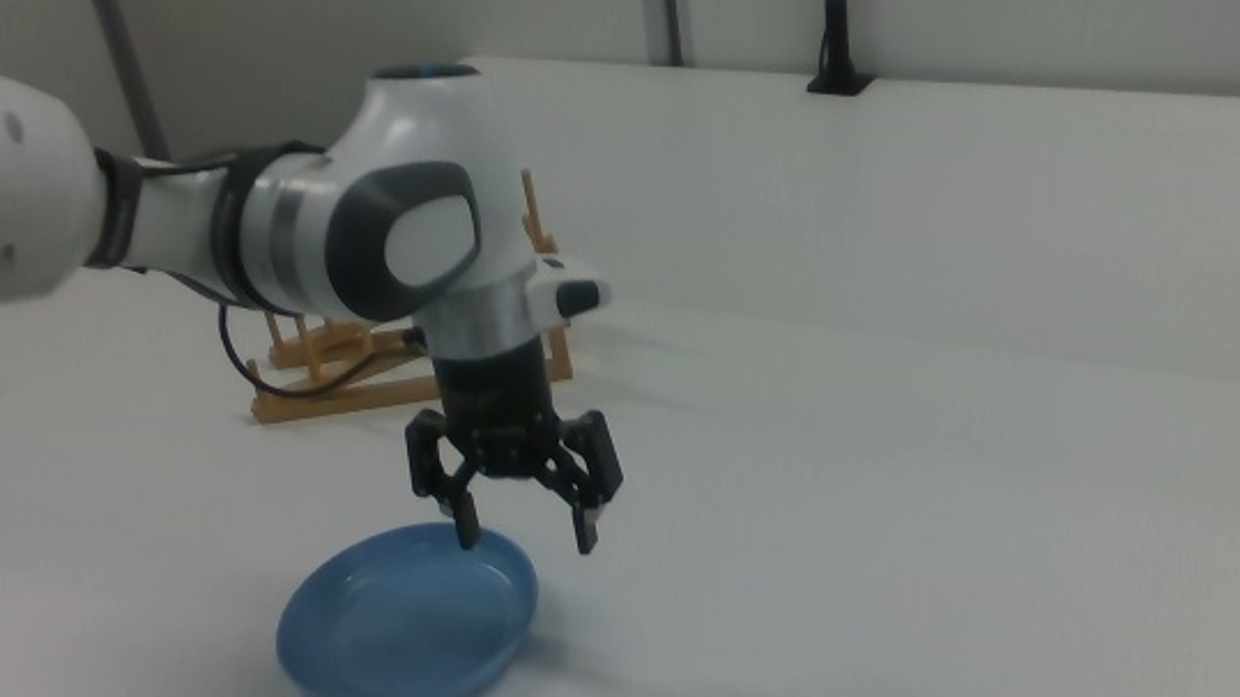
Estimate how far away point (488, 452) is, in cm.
95.5
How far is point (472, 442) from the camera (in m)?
0.96
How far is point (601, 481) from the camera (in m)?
0.94
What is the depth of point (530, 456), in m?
0.94
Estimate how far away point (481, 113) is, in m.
0.84
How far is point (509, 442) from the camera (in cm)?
94.5
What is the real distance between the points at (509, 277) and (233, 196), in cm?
17.3
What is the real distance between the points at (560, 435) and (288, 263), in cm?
23.4
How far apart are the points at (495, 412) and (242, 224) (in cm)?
20.5
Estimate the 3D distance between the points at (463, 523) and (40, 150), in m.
0.46
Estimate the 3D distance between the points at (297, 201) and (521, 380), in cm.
19.9
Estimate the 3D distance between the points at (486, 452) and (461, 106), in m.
0.24
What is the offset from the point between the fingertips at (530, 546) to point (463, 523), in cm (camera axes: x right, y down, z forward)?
-4.7, -1.7, -0.1
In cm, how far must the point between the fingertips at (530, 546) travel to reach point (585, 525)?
5.5
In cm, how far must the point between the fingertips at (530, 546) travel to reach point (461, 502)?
5.8
